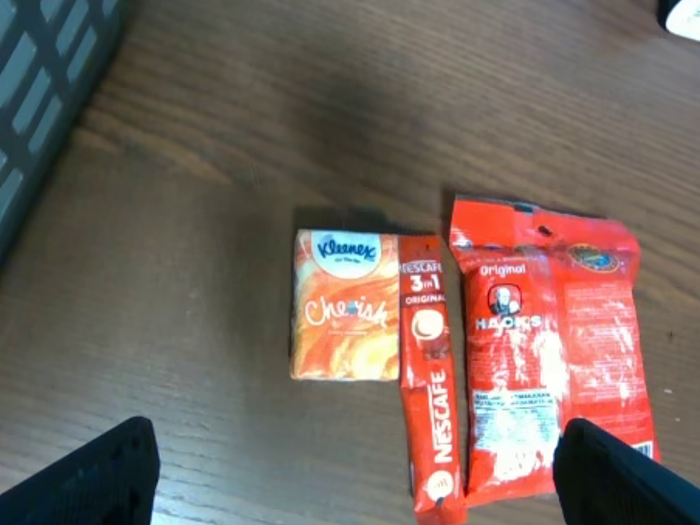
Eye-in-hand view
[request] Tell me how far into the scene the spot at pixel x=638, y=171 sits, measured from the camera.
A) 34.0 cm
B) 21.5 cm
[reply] A
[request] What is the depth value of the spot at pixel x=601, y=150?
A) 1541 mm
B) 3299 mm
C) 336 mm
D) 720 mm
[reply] C
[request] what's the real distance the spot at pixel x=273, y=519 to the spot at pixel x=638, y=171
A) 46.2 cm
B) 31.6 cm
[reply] B
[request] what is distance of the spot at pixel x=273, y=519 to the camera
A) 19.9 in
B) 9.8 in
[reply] B
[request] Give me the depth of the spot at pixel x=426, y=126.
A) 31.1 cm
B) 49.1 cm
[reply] A
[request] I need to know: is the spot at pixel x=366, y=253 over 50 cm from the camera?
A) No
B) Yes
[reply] A
